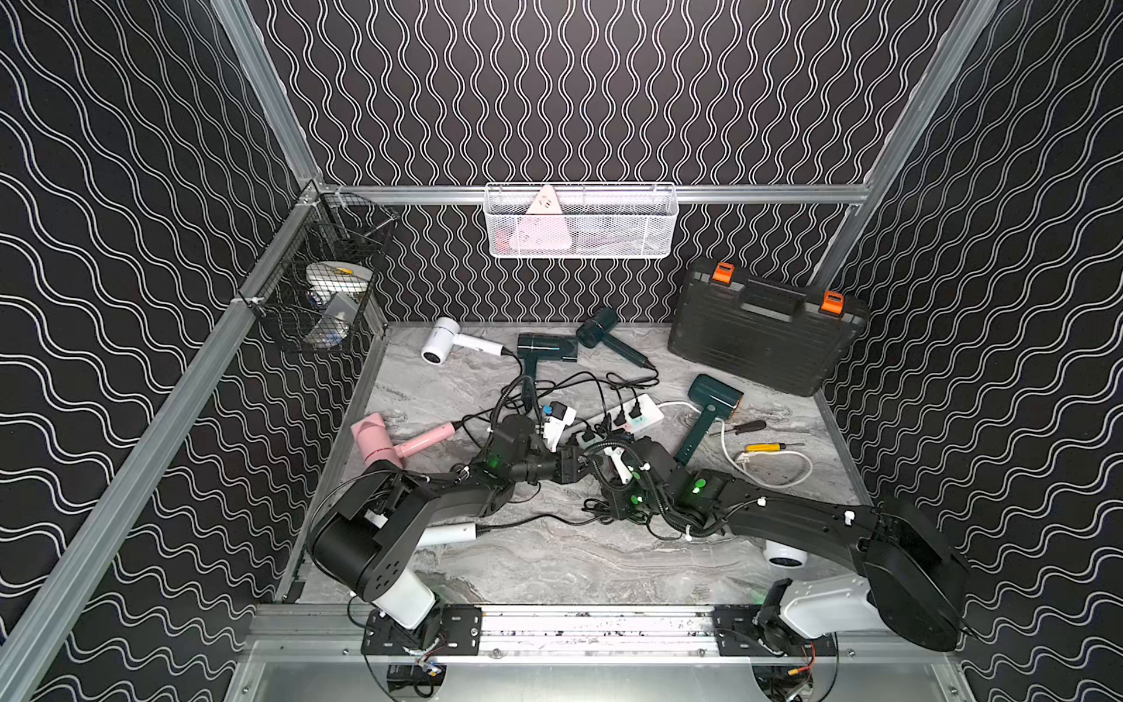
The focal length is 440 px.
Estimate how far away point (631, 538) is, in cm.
86.5
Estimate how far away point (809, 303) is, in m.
0.888
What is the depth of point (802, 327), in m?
0.917
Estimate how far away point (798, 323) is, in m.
0.918
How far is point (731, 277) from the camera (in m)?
0.935
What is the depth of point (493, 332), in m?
1.222
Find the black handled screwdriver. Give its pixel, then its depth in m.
(758, 424), 1.021 m
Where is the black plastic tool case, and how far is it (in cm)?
(792, 339), 94.7 cm
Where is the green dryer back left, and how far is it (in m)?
(532, 347), 1.103 m
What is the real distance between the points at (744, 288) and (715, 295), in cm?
6.0
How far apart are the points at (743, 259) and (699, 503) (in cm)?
74.5
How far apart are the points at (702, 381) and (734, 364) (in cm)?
10.8
